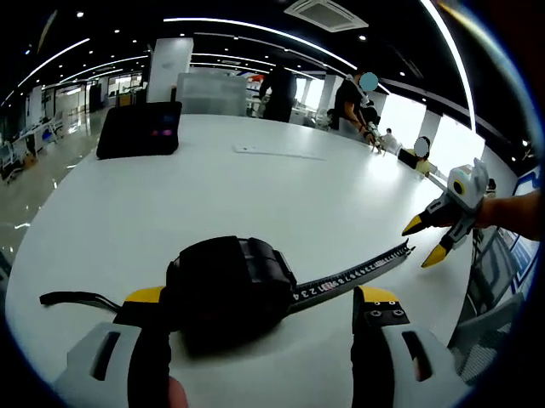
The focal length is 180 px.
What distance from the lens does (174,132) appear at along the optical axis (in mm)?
373

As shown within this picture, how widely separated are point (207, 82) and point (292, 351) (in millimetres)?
1260

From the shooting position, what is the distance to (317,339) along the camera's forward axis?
0.13m

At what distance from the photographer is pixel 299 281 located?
18.4 cm

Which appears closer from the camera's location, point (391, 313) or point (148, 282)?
point (391, 313)

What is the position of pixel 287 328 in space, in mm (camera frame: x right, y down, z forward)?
(18, 112, 138)

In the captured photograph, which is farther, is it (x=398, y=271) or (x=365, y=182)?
(x=365, y=182)

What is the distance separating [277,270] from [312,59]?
6.14 meters

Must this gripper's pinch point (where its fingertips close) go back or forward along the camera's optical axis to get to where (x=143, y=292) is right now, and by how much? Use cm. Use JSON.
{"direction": "back", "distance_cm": 3.9}

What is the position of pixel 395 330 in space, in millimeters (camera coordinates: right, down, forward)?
(59, 57, 52)

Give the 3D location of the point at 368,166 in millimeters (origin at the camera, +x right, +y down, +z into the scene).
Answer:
(451, -182, 703)

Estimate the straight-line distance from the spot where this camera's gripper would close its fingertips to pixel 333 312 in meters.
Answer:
0.09

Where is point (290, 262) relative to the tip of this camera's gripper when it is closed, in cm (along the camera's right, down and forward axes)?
(2.4, 0.7, 8.9)

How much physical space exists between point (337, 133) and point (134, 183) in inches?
60.58

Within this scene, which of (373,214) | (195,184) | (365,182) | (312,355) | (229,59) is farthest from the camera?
(229,59)

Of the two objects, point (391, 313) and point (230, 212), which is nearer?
point (391, 313)

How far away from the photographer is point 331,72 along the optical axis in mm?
4706

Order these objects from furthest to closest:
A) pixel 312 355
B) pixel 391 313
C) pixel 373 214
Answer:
pixel 373 214, pixel 312 355, pixel 391 313

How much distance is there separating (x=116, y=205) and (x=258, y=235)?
0.23m

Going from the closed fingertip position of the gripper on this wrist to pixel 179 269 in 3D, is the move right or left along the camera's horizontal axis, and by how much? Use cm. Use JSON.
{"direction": "left", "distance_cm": 5.3}

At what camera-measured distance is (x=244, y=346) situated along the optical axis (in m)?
0.12

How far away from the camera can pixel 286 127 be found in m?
0.97

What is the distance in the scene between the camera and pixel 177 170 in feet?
1.06

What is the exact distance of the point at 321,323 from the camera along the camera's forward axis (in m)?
0.14

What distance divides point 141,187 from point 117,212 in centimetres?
7.3

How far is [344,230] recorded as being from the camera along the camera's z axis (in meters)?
0.27

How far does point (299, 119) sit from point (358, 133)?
6.615 feet
